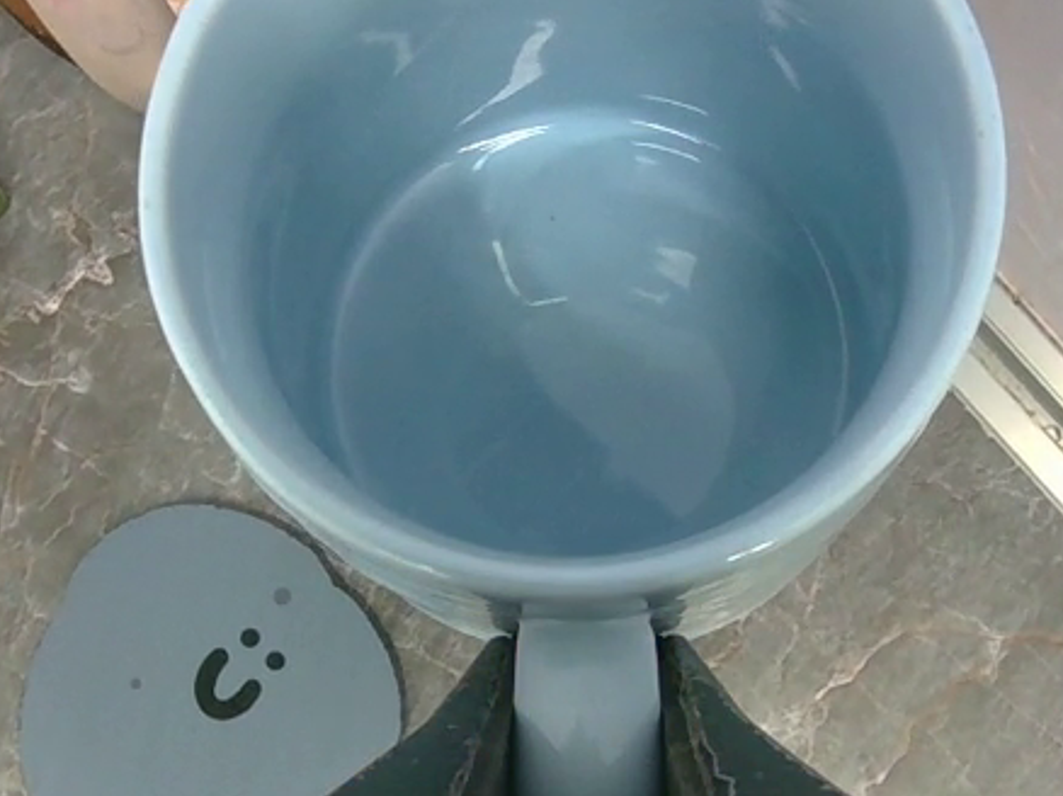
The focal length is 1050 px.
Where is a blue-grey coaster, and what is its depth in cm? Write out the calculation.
Location: (209, 702)
Edge pixels: (33, 666), (398, 686)
Apparent span = sqrt((398 - 33)^2 + (686 - 666)^2) = 366 px
Real span ≈ 8.1 cm
Distance from the camera = focal length * real span / apparent span = 1050 * 8.1 / 366 = 23.2 cm
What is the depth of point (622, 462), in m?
0.158
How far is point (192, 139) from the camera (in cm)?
11.4
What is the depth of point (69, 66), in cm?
24.0
